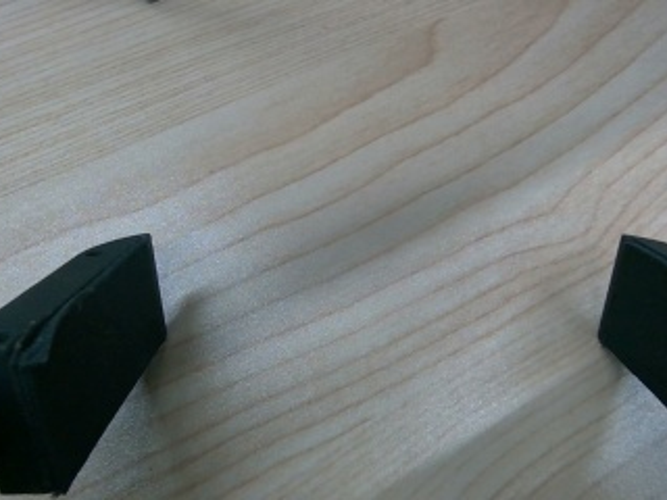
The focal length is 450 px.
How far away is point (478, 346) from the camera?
0.413ft

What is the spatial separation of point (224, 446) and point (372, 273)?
0.062 meters

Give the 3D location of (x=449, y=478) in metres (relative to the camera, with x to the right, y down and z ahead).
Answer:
(0.029, 0.057, 0.112)

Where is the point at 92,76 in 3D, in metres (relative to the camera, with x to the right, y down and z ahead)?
(-0.089, -0.065, 0.168)

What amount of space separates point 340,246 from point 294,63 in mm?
78

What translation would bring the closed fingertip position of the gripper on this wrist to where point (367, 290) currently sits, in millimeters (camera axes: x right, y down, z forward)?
(-3, 5, 21)

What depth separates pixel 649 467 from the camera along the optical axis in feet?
0.370

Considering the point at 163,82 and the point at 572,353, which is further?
the point at 163,82

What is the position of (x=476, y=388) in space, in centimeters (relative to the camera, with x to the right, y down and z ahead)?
(3.9, 3.8, 12.1)

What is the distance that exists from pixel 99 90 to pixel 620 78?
19.4 cm

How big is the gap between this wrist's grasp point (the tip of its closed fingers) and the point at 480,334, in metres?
0.037

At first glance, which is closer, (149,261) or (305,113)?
(149,261)

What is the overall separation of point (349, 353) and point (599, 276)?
8.0 centimetres

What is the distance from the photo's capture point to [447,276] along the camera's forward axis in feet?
0.442

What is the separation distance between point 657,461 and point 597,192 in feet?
0.265

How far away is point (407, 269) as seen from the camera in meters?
0.136

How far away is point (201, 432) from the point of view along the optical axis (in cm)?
11.7

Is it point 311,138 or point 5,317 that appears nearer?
point 5,317

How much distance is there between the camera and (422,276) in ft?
0.442

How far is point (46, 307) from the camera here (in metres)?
0.066

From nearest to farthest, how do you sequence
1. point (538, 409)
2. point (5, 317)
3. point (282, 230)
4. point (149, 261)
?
point (5, 317) < point (149, 261) < point (538, 409) < point (282, 230)

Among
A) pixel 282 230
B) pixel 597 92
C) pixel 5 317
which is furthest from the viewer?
pixel 597 92

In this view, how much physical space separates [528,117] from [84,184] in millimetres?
154

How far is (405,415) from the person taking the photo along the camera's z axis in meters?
0.118

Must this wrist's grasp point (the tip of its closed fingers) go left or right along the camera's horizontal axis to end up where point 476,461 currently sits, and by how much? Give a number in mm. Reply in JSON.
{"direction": "right", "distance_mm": 24}

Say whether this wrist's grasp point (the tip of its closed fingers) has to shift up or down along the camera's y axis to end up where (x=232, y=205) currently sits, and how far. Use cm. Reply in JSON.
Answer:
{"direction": "up", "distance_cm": 2.1}

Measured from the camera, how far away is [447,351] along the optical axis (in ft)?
0.411
